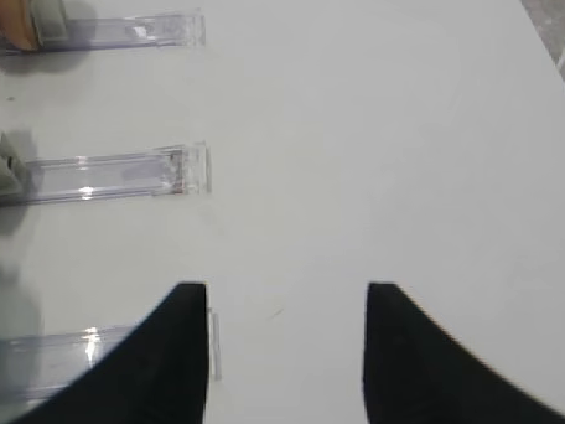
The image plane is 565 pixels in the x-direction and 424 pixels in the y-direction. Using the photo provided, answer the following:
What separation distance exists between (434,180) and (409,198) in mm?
24

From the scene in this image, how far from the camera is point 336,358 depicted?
0.337 m

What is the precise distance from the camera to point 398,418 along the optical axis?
0.313ft

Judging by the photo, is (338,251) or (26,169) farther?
(26,169)

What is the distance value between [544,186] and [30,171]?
344 millimetres

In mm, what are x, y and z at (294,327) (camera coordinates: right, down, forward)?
(7, 66, 347)

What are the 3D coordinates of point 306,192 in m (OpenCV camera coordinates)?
(0.016, -0.013, 0.401)

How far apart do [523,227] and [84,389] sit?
1.162 feet

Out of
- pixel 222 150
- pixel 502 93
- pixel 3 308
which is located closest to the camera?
pixel 3 308

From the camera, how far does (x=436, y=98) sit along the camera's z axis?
45.0 centimetres

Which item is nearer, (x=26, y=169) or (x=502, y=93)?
(x=26, y=169)

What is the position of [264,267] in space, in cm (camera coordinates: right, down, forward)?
(-1.1, 3.4, 37.0)

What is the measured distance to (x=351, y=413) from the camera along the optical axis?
0.320 meters

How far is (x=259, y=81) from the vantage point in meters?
0.459

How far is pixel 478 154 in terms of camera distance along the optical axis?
419mm

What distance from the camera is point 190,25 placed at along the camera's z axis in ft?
1.625

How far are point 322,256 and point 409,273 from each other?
0.175 ft

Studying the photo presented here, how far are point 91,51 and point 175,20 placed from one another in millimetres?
73

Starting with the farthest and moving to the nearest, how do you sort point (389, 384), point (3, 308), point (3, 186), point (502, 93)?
point (502, 93), point (3, 186), point (3, 308), point (389, 384)

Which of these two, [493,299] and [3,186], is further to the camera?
[3,186]

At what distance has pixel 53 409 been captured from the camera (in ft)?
0.244

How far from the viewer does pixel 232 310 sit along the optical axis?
35.3 centimetres

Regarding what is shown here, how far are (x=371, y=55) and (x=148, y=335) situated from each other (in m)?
0.418
